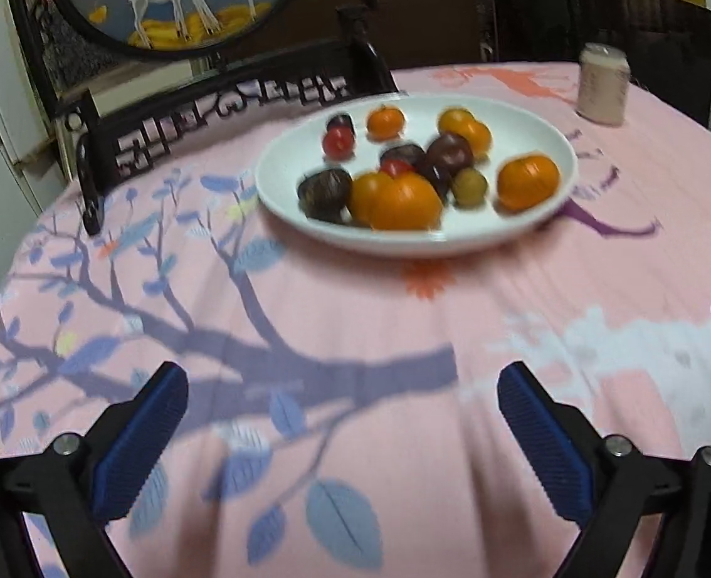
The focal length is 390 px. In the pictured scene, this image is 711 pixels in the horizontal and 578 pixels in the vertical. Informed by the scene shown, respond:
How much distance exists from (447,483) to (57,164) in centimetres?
158.5

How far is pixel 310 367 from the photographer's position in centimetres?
19.3

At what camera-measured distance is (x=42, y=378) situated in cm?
20.0

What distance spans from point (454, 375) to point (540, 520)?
0.269ft

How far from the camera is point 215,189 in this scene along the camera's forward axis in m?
0.330

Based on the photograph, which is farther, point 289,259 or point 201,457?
point 289,259

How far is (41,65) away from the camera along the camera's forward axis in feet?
0.810

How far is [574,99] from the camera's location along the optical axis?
417 mm

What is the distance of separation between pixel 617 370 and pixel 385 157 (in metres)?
0.225

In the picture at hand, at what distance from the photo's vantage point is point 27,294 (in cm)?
26.8

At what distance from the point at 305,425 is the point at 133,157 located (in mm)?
374

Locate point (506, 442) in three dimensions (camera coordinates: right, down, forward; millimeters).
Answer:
(66, 68, 150)

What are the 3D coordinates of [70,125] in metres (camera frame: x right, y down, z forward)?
(-0.313, -0.172, 0.309)

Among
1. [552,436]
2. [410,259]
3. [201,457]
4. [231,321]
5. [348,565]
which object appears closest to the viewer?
[552,436]

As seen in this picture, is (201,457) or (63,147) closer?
(201,457)

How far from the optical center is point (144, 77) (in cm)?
92.9

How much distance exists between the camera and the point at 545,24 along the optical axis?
74.19 inches

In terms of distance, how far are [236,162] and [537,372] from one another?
0.336 m

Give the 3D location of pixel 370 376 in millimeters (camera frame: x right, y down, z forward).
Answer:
(8, 43, 186)

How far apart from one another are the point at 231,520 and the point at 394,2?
117.8 cm

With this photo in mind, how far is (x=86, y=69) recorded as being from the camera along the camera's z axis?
96.6 cm

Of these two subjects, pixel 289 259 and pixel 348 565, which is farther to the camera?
pixel 289 259

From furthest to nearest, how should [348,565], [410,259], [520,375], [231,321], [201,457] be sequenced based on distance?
1. [410,259]
2. [231,321]
3. [201,457]
4. [348,565]
5. [520,375]
